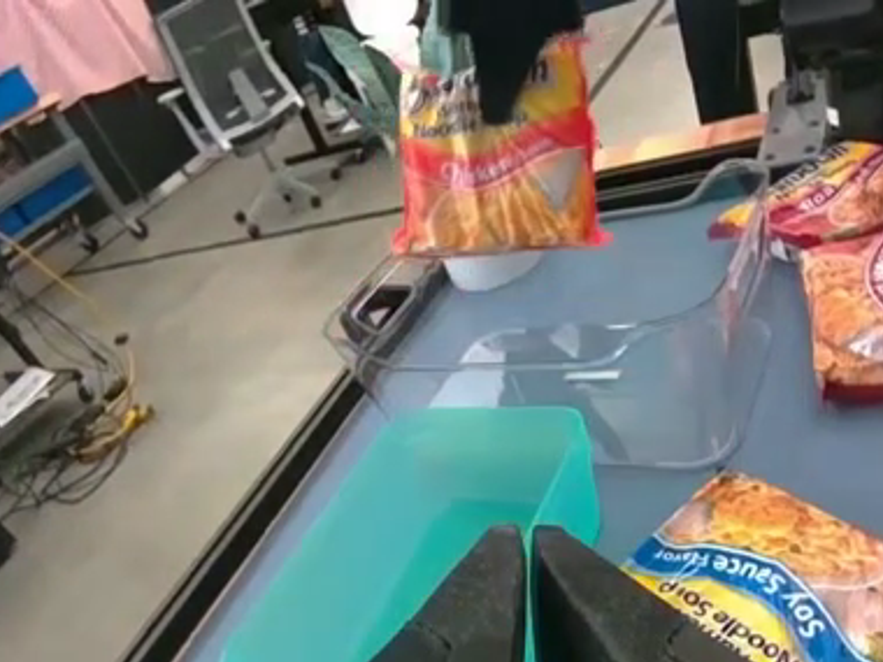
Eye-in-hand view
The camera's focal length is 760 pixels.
[request] Work out how far the gripper fingertips are from the yellow-and-blue packet @ (819, 602).
[reply] Roughly 0.229 meters.
[request] Work out how far the gripper fingertips are from the red-and-yellow noodle packet @ (500, 177).
[reply] Roughly 0.337 meters.
